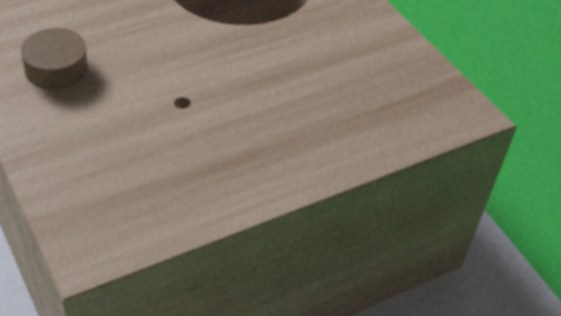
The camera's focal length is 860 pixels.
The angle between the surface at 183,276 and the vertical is 0°.
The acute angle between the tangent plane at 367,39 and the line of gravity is 90°.
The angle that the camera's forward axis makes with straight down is 44°.
